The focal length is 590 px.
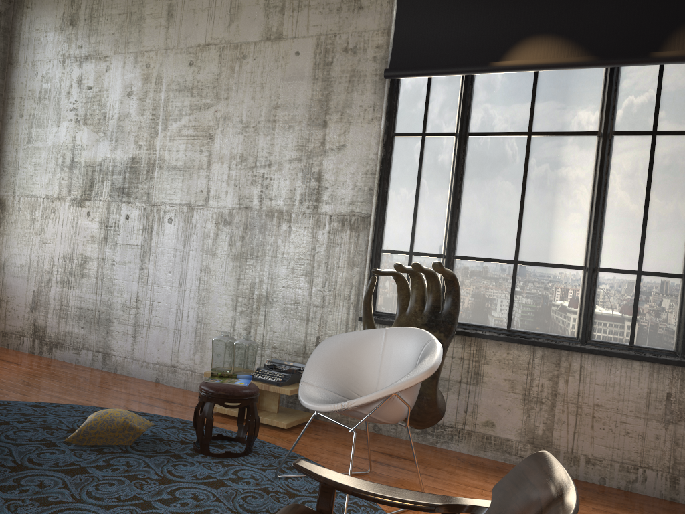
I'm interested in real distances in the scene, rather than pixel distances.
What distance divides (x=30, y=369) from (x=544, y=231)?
5.24m

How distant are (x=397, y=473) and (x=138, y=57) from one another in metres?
5.16

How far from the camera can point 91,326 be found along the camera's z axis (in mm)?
6612

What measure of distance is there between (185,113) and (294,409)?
10.6 ft

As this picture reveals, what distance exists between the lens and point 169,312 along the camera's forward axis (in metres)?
6.14

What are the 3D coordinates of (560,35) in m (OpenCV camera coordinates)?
(1.68, -1.85, 4.57)

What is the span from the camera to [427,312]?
4.47m

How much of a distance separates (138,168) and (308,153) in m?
2.09

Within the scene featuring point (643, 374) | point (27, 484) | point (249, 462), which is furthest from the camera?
point (643, 374)

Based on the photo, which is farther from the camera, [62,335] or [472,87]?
[62,335]

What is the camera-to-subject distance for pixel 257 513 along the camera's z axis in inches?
125

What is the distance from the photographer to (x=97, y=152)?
6.69 meters

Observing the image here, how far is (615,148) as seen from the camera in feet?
14.7

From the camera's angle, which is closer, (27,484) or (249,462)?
(27,484)

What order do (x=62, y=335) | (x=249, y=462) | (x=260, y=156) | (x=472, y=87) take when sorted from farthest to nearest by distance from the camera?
(x=62, y=335) > (x=260, y=156) > (x=472, y=87) > (x=249, y=462)

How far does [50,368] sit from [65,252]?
1.36 metres

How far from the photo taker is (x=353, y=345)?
3937 mm

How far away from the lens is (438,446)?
15.9 feet

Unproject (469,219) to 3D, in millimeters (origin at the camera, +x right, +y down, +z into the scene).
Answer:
(1055, -468, 4937)

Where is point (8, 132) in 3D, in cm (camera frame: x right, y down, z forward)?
(-416, -178, 738)

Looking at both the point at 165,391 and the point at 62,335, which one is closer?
the point at 165,391

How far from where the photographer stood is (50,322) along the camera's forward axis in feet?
22.6

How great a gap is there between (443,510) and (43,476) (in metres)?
2.42
